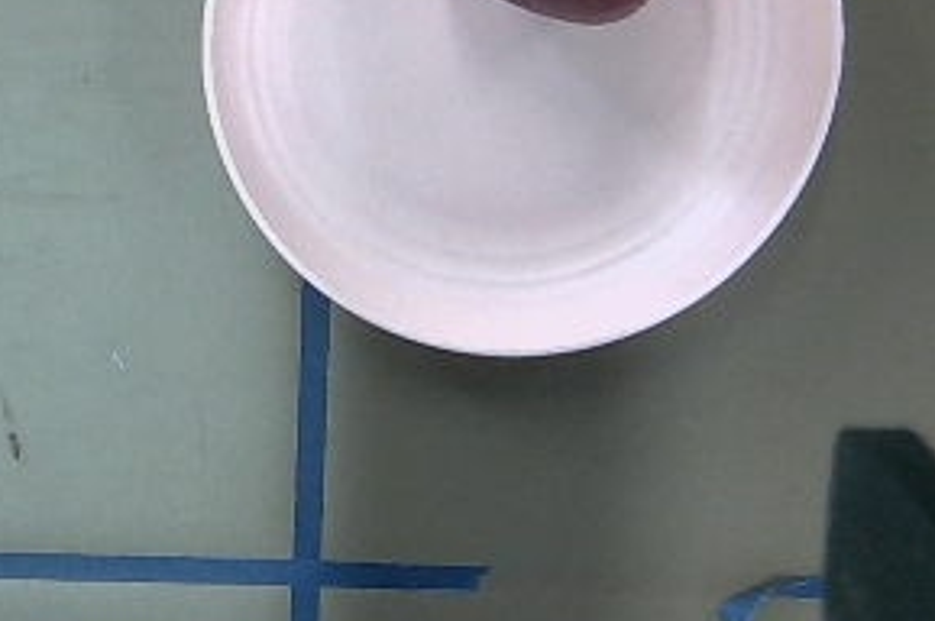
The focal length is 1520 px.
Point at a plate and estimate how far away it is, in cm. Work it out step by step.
Location: (499, 179)
Edge pixels: (205, 38), (842, 38)
Size in pixels = 842 - 205 = 637 px
Physical size: about 19.7 cm
Depth = focal length * physical size / size in pixels = 1520 * 19.7 / 637 = 47.0 cm
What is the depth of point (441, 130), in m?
0.493
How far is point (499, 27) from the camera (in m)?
0.488
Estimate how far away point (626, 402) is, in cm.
51.7
